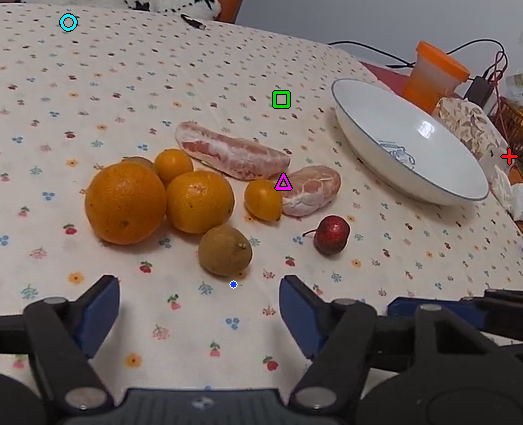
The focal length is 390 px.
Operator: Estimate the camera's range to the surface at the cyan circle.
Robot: 383 mm
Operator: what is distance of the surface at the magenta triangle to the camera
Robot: 281 mm
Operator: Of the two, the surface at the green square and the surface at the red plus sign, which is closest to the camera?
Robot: The surface at the green square
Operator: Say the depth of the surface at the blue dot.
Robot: 210 mm
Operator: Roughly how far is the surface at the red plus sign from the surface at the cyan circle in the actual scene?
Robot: 629 mm
